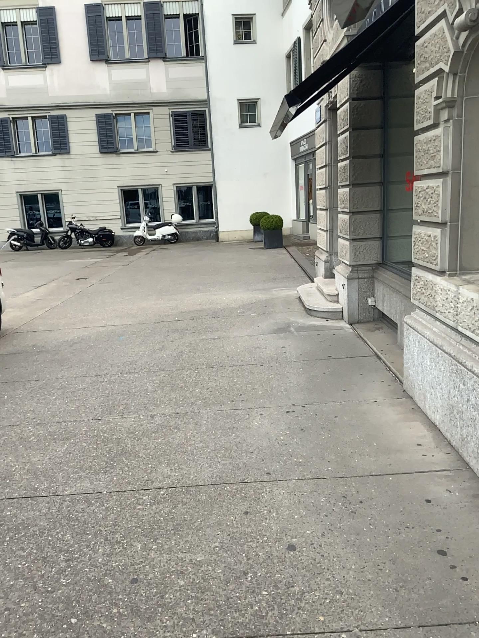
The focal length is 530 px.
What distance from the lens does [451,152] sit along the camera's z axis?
11.0 feet

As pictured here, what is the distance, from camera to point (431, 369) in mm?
3686

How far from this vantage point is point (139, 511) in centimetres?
291

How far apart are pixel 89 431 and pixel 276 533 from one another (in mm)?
1892

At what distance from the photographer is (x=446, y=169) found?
11.1 ft

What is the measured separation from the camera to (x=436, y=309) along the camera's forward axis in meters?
3.59

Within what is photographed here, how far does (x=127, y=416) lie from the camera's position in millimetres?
4238

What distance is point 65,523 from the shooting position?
2846mm

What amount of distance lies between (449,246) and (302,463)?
1.69 metres

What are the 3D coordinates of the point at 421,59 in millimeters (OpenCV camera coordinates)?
(1300, -1791, 3779)

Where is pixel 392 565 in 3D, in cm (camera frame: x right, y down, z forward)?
(68, 112, 236)

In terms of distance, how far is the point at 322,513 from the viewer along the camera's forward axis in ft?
9.10

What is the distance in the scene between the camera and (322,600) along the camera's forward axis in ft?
7.17

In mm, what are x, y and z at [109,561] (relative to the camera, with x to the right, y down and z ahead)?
(-608, 1177, 2518)

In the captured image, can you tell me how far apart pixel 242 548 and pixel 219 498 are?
0.46 meters

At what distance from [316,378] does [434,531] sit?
2271 millimetres

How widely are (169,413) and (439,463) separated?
2.04 meters

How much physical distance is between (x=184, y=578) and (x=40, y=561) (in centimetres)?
74
